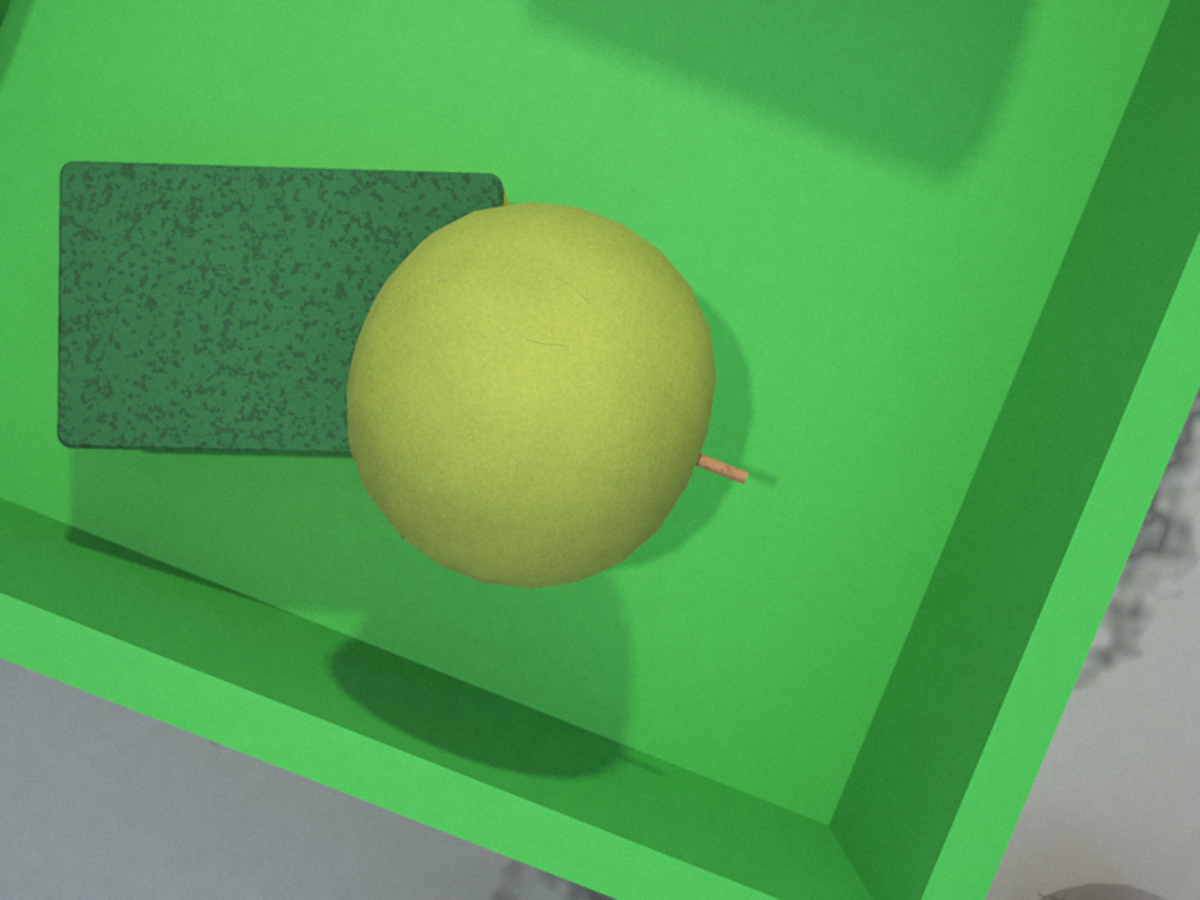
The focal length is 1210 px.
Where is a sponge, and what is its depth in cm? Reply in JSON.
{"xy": [229, 297], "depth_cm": 27.3}
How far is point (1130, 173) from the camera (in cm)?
29.3
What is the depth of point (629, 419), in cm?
20.7
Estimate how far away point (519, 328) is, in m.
0.203
